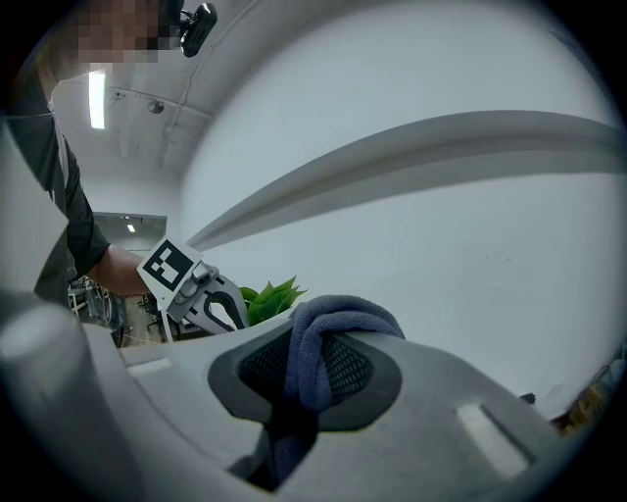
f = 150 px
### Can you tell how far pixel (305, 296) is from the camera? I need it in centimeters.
70.5 cm

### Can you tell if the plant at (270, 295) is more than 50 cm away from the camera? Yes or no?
No

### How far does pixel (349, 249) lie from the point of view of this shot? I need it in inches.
22.7 in

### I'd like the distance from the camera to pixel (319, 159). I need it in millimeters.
477 mm

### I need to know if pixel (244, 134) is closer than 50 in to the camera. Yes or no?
Yes

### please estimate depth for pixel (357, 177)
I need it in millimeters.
550 mm

